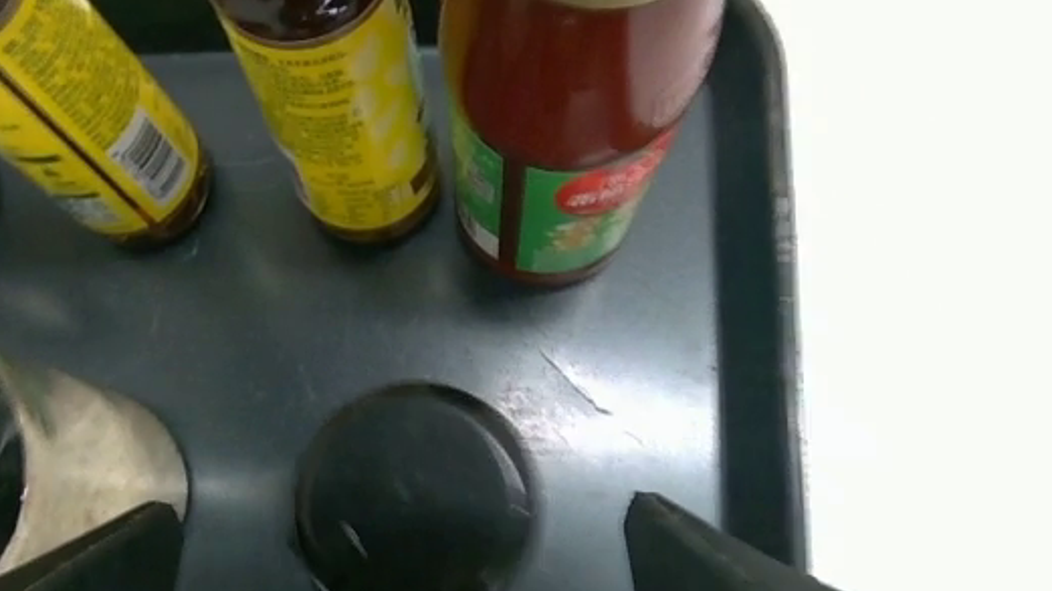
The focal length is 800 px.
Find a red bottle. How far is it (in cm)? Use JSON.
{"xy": [576, 105], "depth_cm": 13.9}
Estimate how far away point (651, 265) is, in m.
0.24
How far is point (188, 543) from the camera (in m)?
0.23
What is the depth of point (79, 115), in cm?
18.1
